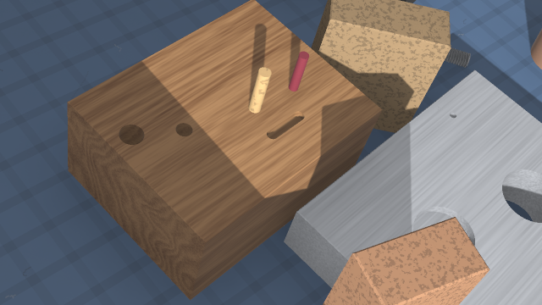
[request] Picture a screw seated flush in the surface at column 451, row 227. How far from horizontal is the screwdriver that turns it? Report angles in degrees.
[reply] 90
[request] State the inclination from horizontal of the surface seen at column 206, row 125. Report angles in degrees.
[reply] 0
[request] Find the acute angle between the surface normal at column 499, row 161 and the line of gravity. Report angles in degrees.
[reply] 0
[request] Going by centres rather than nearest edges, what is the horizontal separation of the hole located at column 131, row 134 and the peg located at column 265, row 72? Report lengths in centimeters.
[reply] 6
